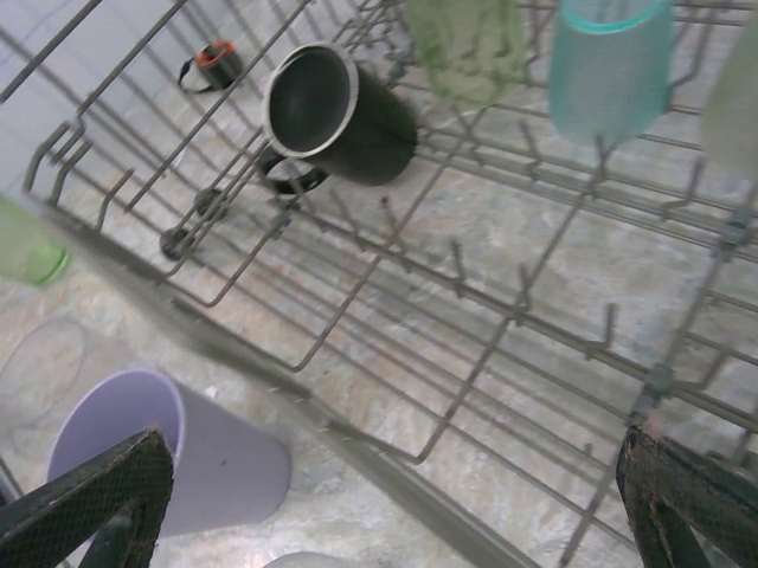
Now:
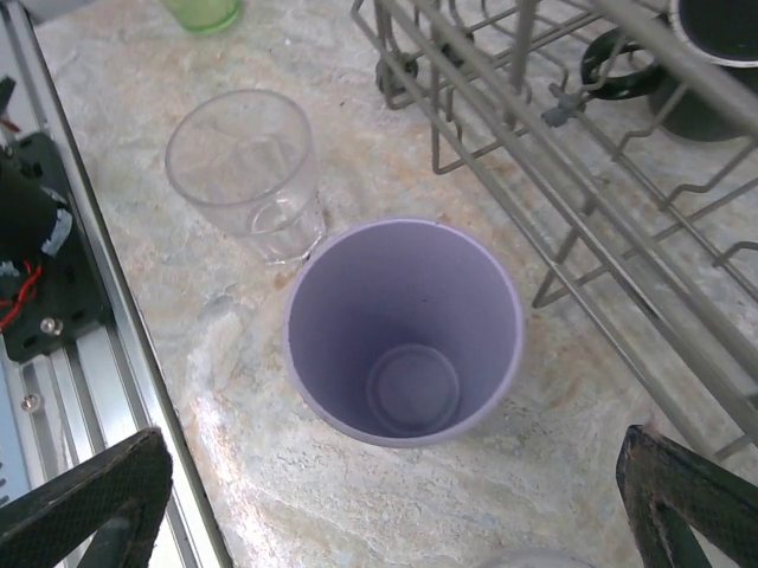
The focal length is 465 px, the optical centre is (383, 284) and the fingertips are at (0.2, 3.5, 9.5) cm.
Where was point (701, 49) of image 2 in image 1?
[294, 150]
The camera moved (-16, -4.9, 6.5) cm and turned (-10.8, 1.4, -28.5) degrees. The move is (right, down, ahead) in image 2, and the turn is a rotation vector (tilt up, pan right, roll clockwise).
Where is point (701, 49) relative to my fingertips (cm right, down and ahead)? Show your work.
In image 1: (294, 150)
Lens distortion: small
With the camera's turn undone = (294, 150) rotated by (10.8, -1.4, 28.5) degrees = (379, 19)
Disparity in x = 379 - 701 = -322 px
Pixels from centre = 379 - 383 = -4 px
Depth = (focal length · move right - pixels from centre · move ahead) / disparity = (465 · (-16) - (-4) · 6.5) / (-322) = (-7440 - (-26)) / (-322) = -7414 / (-322) = 23.0 cm
Right of the camera ≈ 16.0 cm
Down from the camera ≈ -11.8 cm
Offset = (right, down, depth) - fingertips = (16.0, -11.8, 23.0) - (0.2, 3.5, 9.5) = (15.8, -15.3, 13.5) cm
If I closed now, would that point be between the fingertips? no
